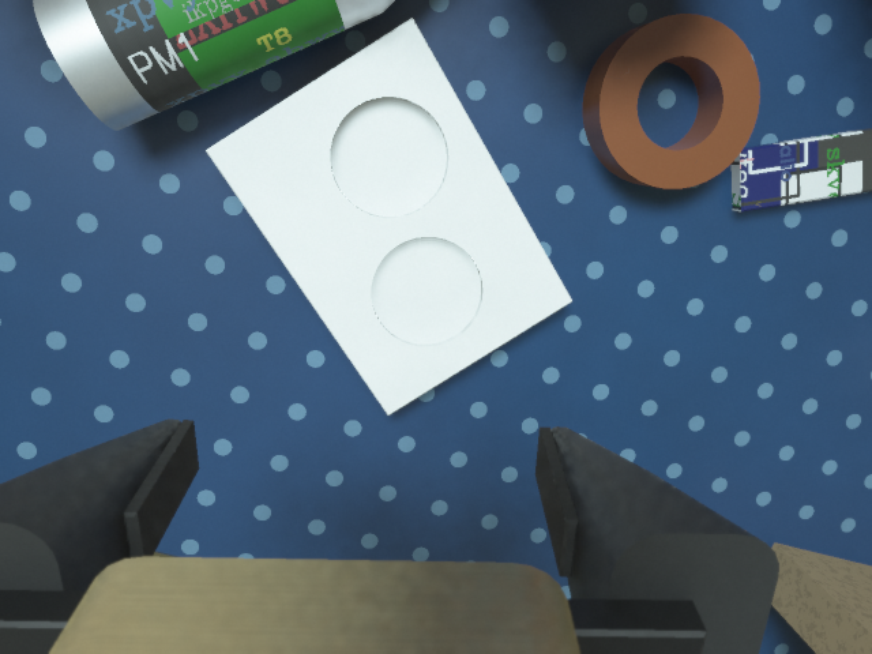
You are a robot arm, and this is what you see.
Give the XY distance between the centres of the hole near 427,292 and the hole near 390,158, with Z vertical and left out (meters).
0.05 m.
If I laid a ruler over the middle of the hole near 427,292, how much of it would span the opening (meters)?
0.04 m.
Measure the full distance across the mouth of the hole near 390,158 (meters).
0.04 m.
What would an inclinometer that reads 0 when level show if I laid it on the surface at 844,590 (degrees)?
90 deg.
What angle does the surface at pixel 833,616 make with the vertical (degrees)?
0 deg.
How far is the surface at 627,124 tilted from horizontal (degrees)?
0 deg.
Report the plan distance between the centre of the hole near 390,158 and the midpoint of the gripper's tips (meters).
0.05 m.
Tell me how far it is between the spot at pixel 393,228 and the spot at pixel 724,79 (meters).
0.13 m.
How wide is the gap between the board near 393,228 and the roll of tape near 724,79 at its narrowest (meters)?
0.04 m.
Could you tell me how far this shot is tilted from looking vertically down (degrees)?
16 deg.
